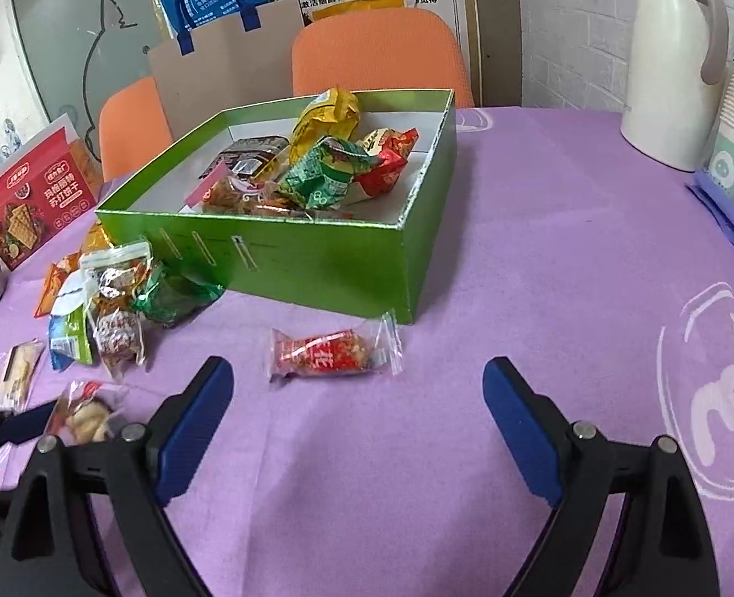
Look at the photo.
Does the red candy packet at pixel (x=335, y=354) fall at a range of less than 8 centimeters from the camera?

No

Is the point at (x=88, y=262) more distant from the camera than 9.4 centimeters?

Yes

Seen from the camera, which is farther off, the point at (x=278, y=484) or the point at (x=403, y=393)?

The point at (x=403, y=393)

I'm wondering how far the point at (x=278, y=484) is from the red candy packet at pixel (x=335, y=354). [cm]

7.0 centimeters

From the camera's point of view, which is nearer: the point at (x=475, y=180) or the point at (x=250, y=361)?

The point at (x=250, y=361)

Given 10 centimeters, is the point at (x=537, y=223) nearer the camera than that?

No

Does the point at (x=579, y=296) lie beyond 9 centimeters of the camera?

Yes

